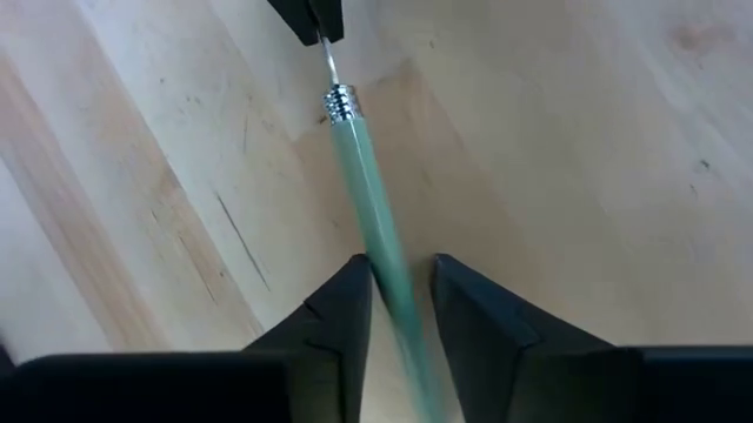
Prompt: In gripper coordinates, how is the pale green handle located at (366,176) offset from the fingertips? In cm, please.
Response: 1.2 centimeters left, 2.9 centimeters up and 0.3 centimeters back

